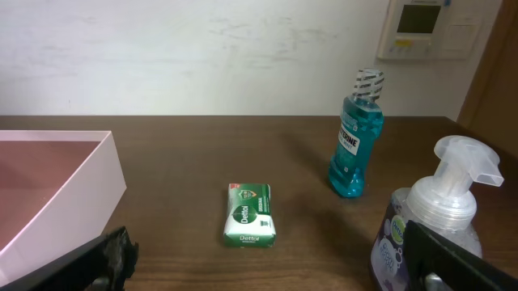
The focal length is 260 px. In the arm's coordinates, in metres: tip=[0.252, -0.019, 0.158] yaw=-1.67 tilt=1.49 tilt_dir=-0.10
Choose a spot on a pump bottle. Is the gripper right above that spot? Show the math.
Pump bottle: at (435, 203)
Where the gripper would land: below the image
Gap right in the image: about 0.134 m
Gap up in the image: about 0.083 m
Image right, in the arm's axes = (cos(yaw), sin(yaw)) = (cos(-1.67), sin(-1.67)) = (-0.099, -0.995)
Image up, in the arm's axes = (-sin(yaw), cos(yaw)) = (0.995, -0.099)
Move = gap right * image right + gap up * image up = 0.134 * (-0.099, -0.995) + 0.083 * (0.995, -0.099) = (0.069, -0.142) m
New position = tip + move = (0.252, -0.019) + (0.069, -0.142) = (0.321, -0.161) m
Distance to move = sqrt(0.069^2 + (-0.142)^2) = 0.158 m
Lined up (within 0.02 m)? 0.158 >= 0.02, so no
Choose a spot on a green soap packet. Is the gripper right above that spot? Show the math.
Green soap packet: at (248, 231)
Where the gripper would land: below the image
Gap right in the image: about -0.005 m
Gap up in the image: about 0.138 m
Image right, in the arm's axes = (cos(yaw), sin(yaw)) = (cos(-1.67), sin(-1.67)) = (-0.099, -0.995)
Image up, in the arm's axes = (-sin(yaw), cos(yaw)) = (0.995, -0.099)
Move = gap right * image right + gap up * image up = -0.005 * (-0.099, -0.995) + 0.138 * (0.995, -0.099) = (0.138, -0.009) m
New position = tip + move = (0.252, -0.019) + (0.138, -0.009) = (0.390, -0.028) m
Distance to move = sqrt(0.138^2 + (-0.009)^2) = 0.138 m
Lined up (within 0.02 m)? 0.138 >= 0.02, so no
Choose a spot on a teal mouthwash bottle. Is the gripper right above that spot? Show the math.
Teal mouthwash bottle: at (362, 115)
Where the gripper would land: below the image
Gap right in the image: about 0.132 m
Gap up in the image: about 0.239 m
Image right, in the arm's axes = (cos(yaw), sin(yaw)) = (cos(-1.67), sin(-1.67)) = (-0.099, -0.995)
Image up, in the arm's axes = (-sin(yaw), cos(yaw)) = (0.995, -0.099)
Move = gap right * image right + gap up * image up = 0.132 * (-0.099, -0.995) + 0.239 * (0.995, -0.099) = (0.225, -0.155) m
New position = tip + move = (0.252, -0.019) + (0.225, -0.155) = (0.477, -0.174) m
Distance to move = sqrt(0.225^2 + (-0.155)^2) = 0.273 m
Lined up (within 0.02 m)? 0.273 >= 0.02, so no
